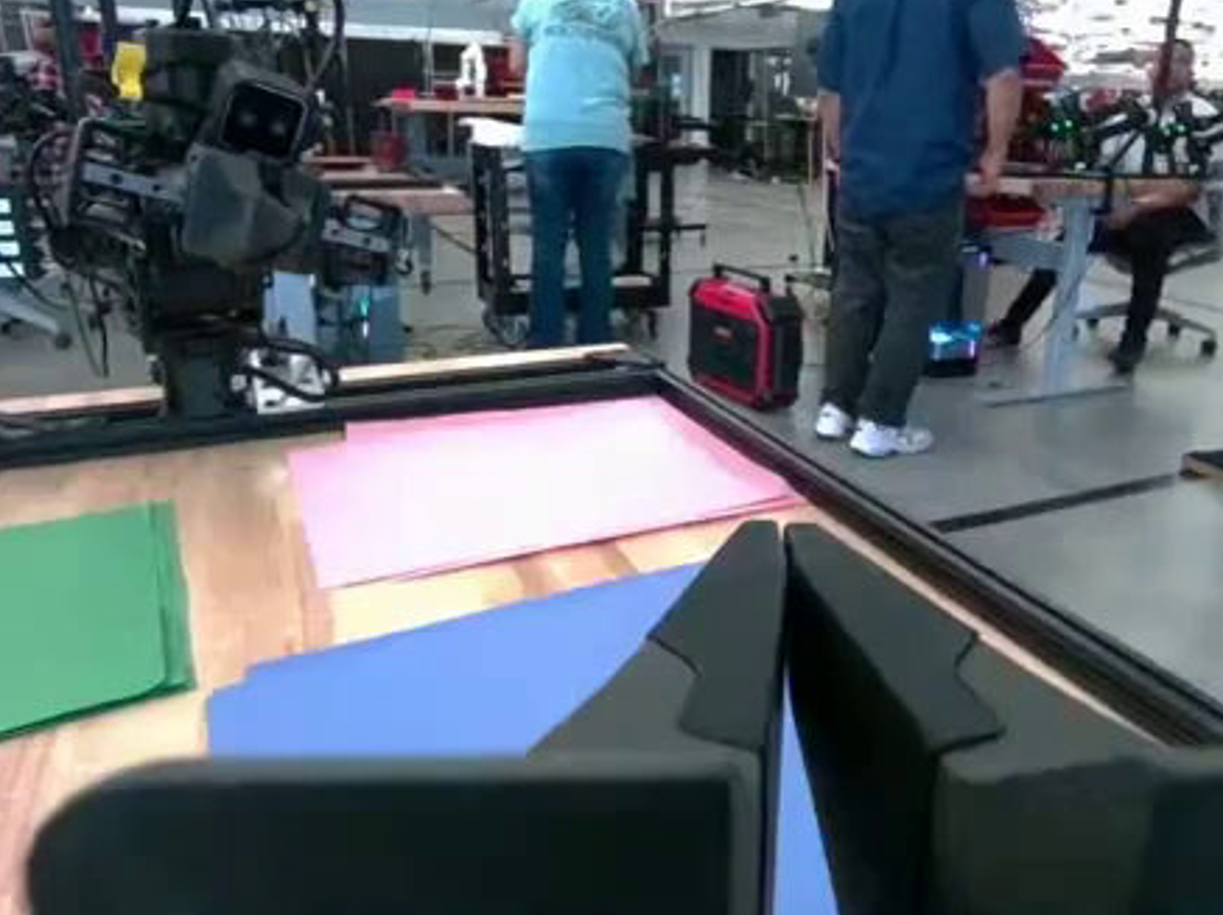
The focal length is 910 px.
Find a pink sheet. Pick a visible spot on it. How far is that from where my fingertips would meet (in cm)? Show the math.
Where the fingertips would meet: pixel (792, 575), depth ≈ 10.9 cm
Pink sheet: pixel (446, 491), depth ≈ 60.9 cm
Forward = object depth - fingertip depth = 60.9 - 10.9 = 50.0 cm
Right of the fingertips ≈ -18.3 cm
Down from the fingertips ≈ 2.8 cm
Straight-line distance = √(forward² + right² + down²) = √(50.0² + (-18.3)² + 2.8²) = 53.3 cm
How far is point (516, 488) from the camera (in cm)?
61.8
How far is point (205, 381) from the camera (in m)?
0.667
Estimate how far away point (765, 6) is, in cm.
456.1
